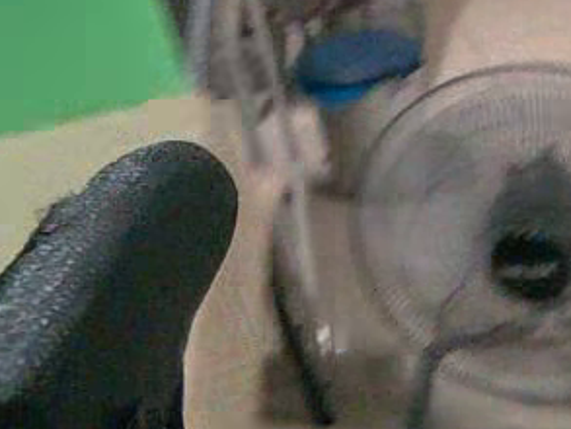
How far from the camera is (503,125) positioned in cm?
89.6

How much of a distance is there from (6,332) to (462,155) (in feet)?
2.917

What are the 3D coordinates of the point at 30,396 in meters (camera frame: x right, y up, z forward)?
(-0.018, -0.013, 0.063)

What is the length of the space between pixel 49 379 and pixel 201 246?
0.033 meters

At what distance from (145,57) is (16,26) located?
3.44 inches

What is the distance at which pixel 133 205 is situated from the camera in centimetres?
8.2

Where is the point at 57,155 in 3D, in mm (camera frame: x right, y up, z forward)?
(-160, 44, 594)

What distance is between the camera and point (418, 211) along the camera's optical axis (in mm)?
950

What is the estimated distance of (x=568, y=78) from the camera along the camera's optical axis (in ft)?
2.740

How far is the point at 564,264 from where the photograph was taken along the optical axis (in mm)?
867

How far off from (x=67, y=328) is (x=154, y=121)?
20.93 inches

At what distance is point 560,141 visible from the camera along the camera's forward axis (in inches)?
34.73

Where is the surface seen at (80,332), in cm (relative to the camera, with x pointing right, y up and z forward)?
(-1.6, -0.9, 6.8)

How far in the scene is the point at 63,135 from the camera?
2.000ft

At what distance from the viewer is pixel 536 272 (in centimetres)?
88.1

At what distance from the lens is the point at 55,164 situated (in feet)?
1.909
